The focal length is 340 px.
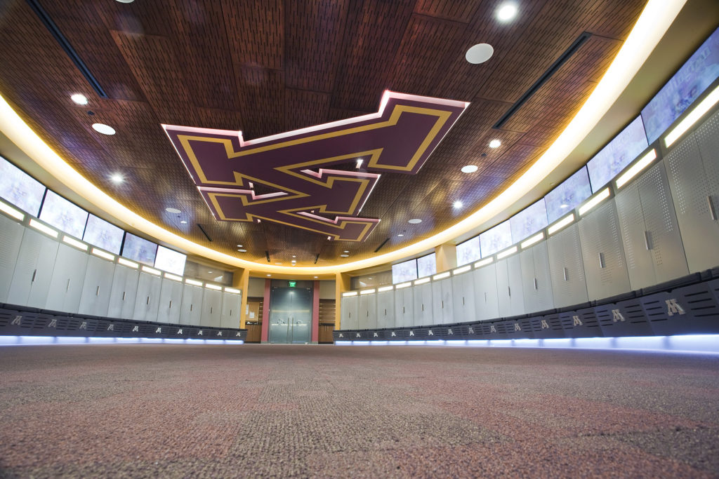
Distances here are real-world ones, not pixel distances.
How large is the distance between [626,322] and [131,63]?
7210mm

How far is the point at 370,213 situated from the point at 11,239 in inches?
284

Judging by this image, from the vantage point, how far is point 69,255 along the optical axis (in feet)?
25.3

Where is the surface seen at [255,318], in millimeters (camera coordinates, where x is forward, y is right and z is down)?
(16906, -5138, 3910)

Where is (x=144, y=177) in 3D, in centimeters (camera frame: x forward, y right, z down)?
(735, -461, -132)

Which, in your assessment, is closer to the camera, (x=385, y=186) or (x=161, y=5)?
(x=161, y=5)

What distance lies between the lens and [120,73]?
4535mm

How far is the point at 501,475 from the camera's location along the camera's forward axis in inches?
16.6

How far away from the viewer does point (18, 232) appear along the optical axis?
6.28 metres

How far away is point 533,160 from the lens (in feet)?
22.2

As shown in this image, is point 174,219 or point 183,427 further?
point 174,219

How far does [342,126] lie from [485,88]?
214 centimetres

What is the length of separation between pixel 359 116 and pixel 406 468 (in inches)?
208

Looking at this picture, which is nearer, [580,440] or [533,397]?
[580,440]

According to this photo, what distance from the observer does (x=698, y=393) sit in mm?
1032

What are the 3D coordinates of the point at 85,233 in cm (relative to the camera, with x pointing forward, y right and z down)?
(870, -695, -14)

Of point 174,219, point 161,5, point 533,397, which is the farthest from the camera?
point 174,219

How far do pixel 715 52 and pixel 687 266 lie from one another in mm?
2346

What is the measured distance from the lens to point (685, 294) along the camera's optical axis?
356 cm

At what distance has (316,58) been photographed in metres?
4.21

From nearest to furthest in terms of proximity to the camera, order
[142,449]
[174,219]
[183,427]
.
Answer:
[142,449]
[183,427]
[174,219]

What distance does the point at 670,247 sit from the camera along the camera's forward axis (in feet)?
12.9

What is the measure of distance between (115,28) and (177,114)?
1.47 meters
